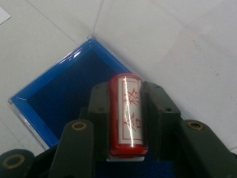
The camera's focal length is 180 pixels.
Who's closer to the camera, the spot at column 29, row 52 or the spot at column 94, row 114?
The spot at column 94, row 114.
I'd like to know which is nearer the camera: the glossy red cylindrical stamp at column 127, row 113 or the spot at column 10, row 105.
The glossy red cylindrical stamp at column 127, row 113.
Quick one: the spot at column 115, row 119 nearer the lens than the spot at column 151, row 14? Write 1 for yes and 0 for no.
1
In this image, is the spot at column 206, row 56 over 100 millimeters away from the camera? Write 1 for yes and 0 for no.
1
What depth does the camera see the spot at column 185, row 144 at (mm)?
65 millimeters.
Could you work out the distance between the spot at column 115, row 119 and the glossy red cylindrical stamp at column 127, row 113 (mm)?
7 millimeters.
